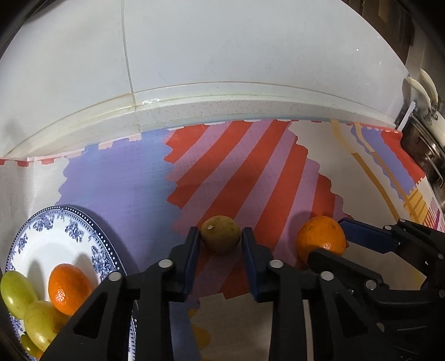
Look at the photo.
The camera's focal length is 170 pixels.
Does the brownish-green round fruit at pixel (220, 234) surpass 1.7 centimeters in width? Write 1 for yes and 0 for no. 1
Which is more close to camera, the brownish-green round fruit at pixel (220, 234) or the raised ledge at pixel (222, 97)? The brownish-green round fruit
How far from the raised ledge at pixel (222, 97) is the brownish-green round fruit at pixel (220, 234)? ~6.6 inches
